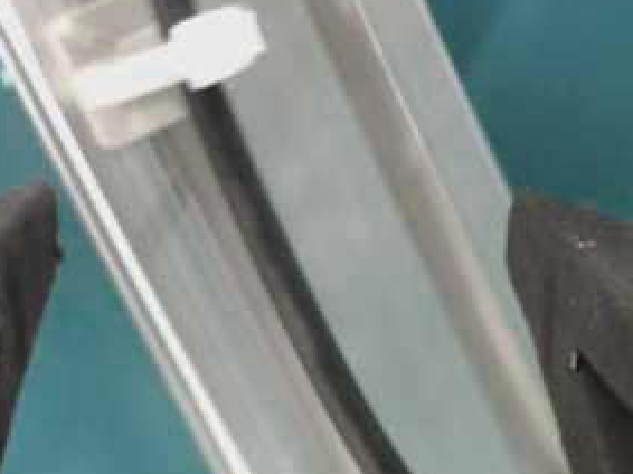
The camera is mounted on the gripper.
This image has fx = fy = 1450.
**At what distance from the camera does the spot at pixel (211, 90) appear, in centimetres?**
20.3 centimetres

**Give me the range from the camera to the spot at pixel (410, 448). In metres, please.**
0.230 metres

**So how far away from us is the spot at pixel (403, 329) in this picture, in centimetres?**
22.7 centimetres

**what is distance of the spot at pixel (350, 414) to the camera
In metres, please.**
0.218 metres

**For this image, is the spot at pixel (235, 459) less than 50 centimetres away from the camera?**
yes

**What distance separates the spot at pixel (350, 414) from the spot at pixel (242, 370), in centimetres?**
1.7 centimetres

